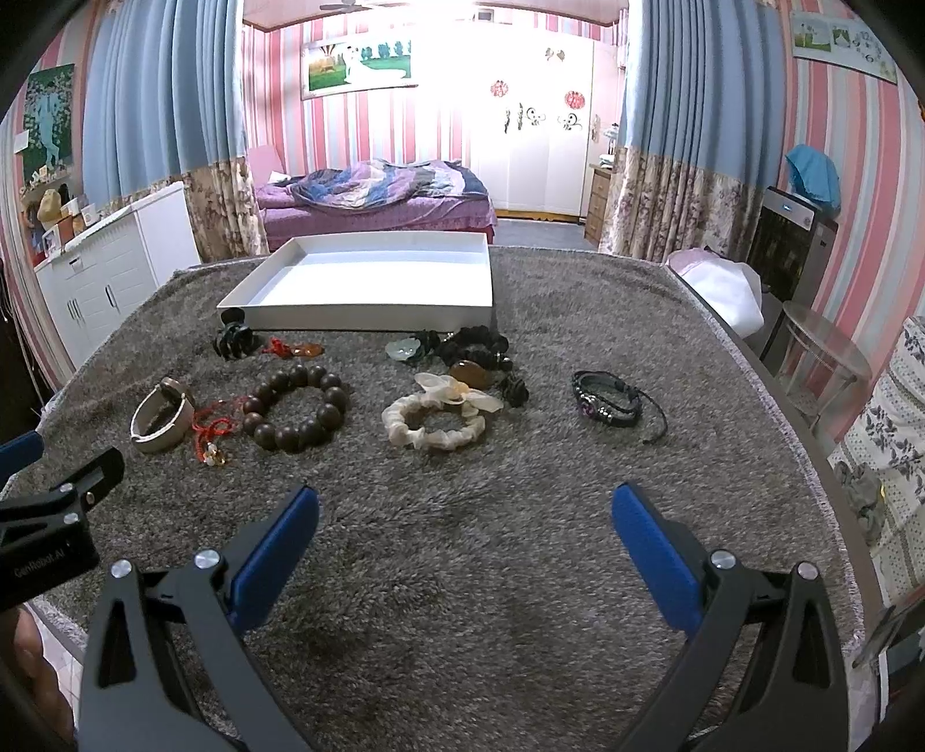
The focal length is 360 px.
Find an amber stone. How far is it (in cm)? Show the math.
Pixel: (469, 372)
Endpoints: (453, 364), (491, 385)
Size in pixels = √((491 − 453)² + (385 − 364)²) = 43 px
Actual size ≈ 3.7 cm
Distance from the camera = focal length × actual size ÷ size in pixels = 360 × 3.7 ÷ 43 = 31.0 cm
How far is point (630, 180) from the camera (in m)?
1.355
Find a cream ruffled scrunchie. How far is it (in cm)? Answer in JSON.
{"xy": [434, 424], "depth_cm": 27.5}
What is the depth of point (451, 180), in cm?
235.3
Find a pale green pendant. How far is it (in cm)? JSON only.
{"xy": [403, 348], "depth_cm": 34.3}
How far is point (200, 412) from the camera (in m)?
0.268
